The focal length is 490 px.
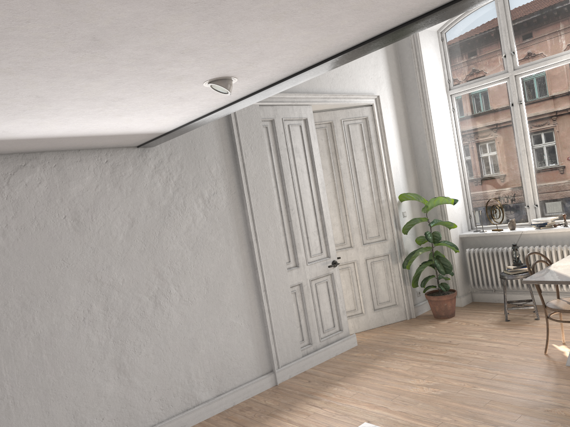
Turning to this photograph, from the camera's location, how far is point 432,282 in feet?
22.4

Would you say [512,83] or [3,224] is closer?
[3,224]

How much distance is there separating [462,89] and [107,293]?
520cm

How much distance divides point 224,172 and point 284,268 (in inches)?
46.8

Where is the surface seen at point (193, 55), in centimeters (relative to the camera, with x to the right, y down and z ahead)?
(-38, -68, 206)

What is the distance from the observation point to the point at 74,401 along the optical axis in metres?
3.71

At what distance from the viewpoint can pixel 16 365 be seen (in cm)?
349

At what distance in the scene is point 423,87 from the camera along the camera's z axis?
652 centimetres

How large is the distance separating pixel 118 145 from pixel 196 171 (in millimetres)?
800

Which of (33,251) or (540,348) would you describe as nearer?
(33,251)

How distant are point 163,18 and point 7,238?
2.58m

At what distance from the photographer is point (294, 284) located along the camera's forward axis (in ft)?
17.2

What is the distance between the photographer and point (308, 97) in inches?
218

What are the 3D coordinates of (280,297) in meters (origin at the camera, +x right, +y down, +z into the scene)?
(-0.04, 0.82, 5.07)

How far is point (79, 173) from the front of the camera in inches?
152

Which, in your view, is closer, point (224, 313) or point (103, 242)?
point (103, 242)

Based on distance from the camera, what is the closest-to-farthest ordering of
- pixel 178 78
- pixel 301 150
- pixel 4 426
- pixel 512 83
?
pixel 178 78 → pixel 4 426 → pixel 301 150 → pixel 512 83

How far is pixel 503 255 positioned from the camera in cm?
625

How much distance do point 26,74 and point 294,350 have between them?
3.90 metres

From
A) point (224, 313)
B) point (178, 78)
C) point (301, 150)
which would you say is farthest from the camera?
point (301, 150)

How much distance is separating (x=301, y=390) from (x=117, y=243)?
2179mm

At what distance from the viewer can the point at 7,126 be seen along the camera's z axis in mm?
2731

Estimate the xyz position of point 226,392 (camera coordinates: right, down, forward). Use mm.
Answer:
(-543, 1615, 4563)
